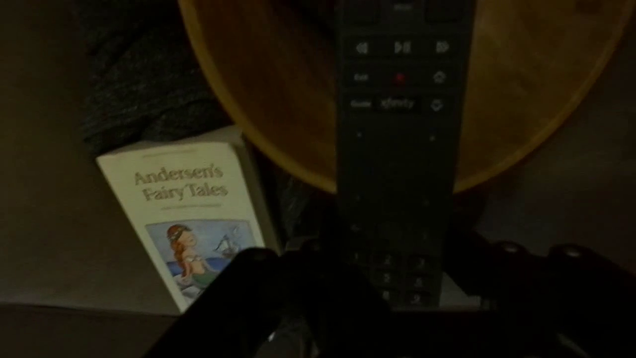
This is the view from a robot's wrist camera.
Find the black remote control. Give the pixel, then the depth in centimetres.
Answer: (399, 149), 13.1 cm
Locate a wooden bowl with one point.
Answer: (278, 154)
